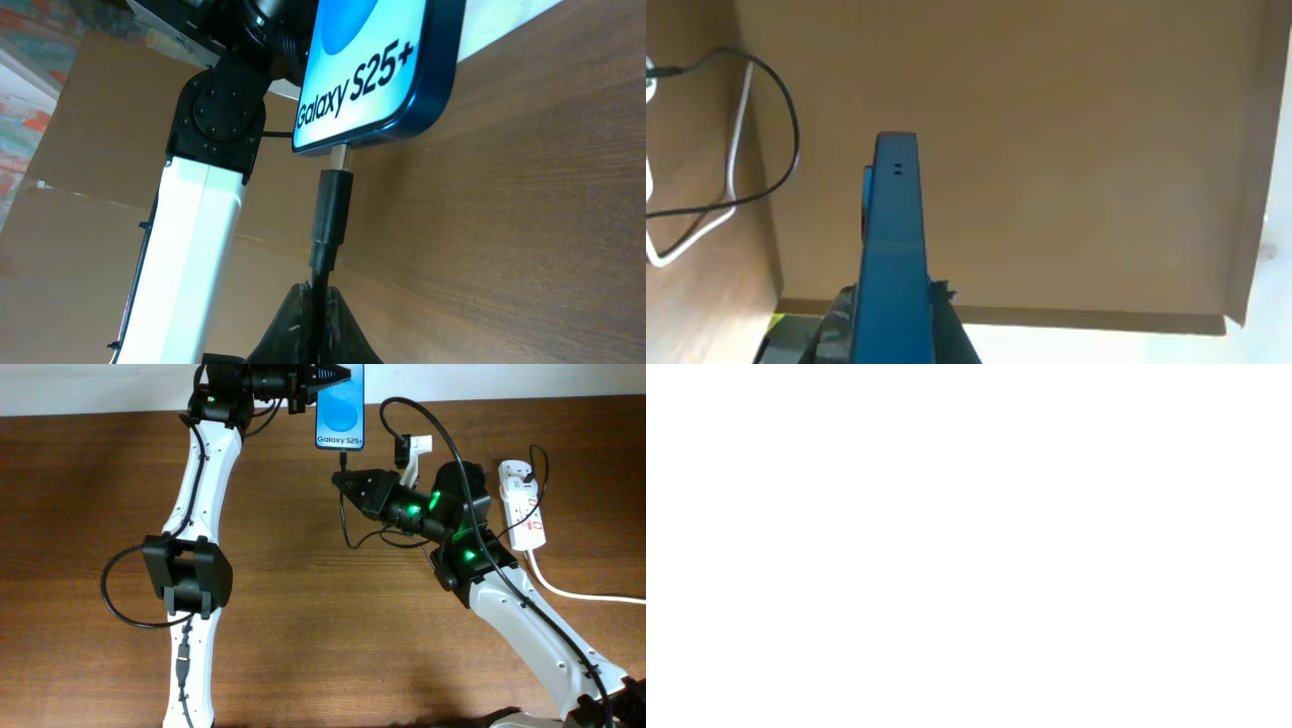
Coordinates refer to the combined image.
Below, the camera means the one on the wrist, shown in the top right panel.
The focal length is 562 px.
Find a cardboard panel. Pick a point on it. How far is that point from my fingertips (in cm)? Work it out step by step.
Where the fingertips would meet: at (898, 316), depth ≈ 9.5 cm
Cardboard panel: at (1043, 13), depth ≈ 79.0 cm
Ahead = object depth - fingertip depth = 79.0 - 9.5 = 69.5 cm
Right of the fingertips ≈ 19.8 cm
Down from the fingertips ≈ -18.3 cm
Straight-line distance = sqrt(ahead^2 + right^2 + down^2) = sqrt(69.5^2 + 19.8^2 + (-18.3)^2) = 74.5 cm
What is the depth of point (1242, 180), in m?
0.829
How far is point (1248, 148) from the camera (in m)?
0.813
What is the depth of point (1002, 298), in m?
0.972
